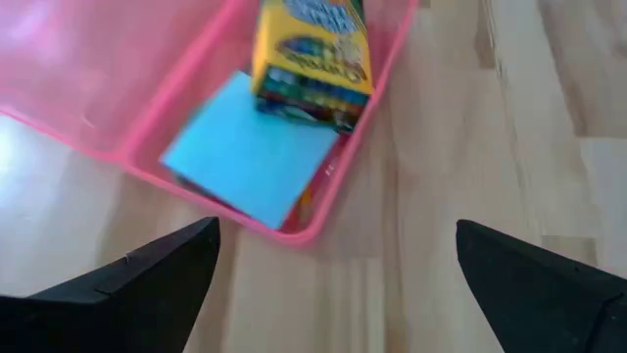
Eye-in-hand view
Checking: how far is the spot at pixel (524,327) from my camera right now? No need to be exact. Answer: 8 centimetres, roughly.
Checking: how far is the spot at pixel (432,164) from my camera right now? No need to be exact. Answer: 21 centimetres, roughly.
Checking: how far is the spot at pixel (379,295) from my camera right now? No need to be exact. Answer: 18 centimetres, roughly.
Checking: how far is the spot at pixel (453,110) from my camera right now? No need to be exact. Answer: 22 centimetres, roughly.
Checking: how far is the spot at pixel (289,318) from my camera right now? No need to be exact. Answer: 18 centimetres, roughly.
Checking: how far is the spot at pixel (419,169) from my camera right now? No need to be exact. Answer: 21 centimetres, roughly.
